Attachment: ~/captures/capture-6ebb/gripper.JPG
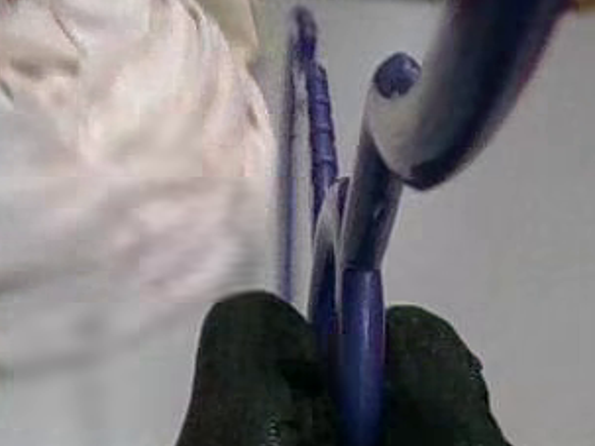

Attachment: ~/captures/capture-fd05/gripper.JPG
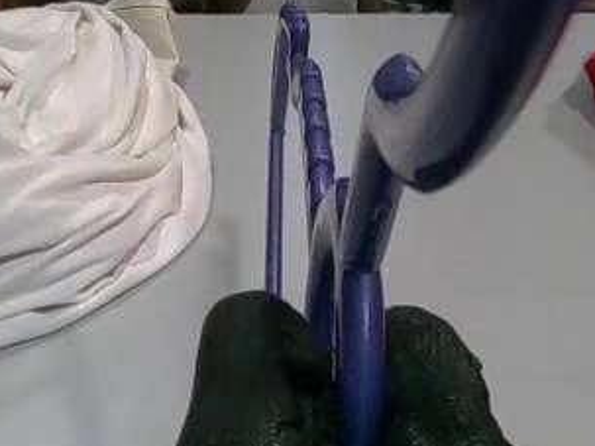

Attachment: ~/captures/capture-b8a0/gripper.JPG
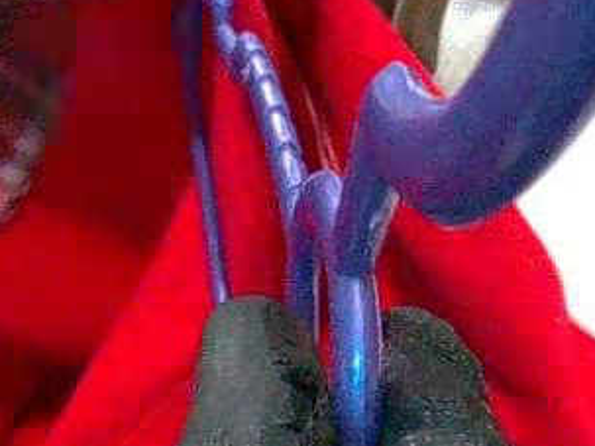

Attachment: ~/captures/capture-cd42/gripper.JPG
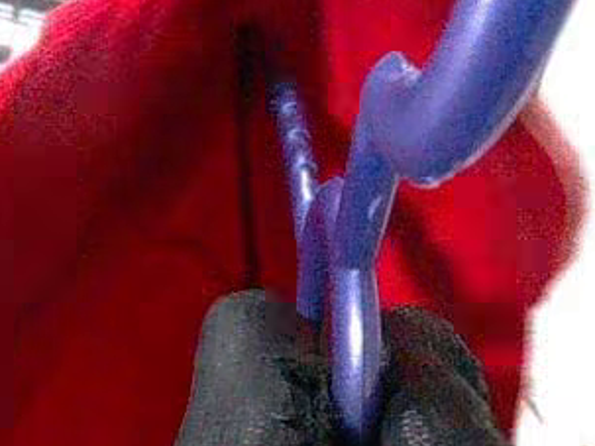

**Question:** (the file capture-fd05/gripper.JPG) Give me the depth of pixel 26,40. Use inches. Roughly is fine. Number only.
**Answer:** 18

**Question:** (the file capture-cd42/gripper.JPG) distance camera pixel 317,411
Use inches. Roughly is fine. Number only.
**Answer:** 3

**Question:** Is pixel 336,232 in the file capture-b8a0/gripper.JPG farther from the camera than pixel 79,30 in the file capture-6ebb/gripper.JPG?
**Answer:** no

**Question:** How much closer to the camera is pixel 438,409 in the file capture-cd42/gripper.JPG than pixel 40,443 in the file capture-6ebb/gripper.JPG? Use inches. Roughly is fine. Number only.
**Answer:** 6

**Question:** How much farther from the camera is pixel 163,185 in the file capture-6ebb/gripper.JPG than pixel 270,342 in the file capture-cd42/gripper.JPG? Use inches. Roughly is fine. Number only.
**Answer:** 9

